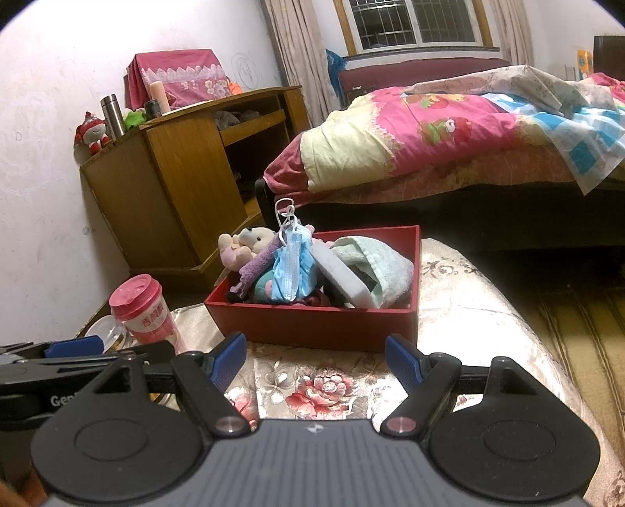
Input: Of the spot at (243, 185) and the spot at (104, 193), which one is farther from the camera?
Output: the spot at (243, 185)
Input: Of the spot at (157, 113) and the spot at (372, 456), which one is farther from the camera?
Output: the spot at (157, 113)
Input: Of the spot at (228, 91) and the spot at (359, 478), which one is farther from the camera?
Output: the spot at (228, 91)
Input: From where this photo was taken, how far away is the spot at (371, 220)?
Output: 23.8 in
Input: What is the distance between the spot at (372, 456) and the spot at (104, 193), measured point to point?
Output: 47.1 in
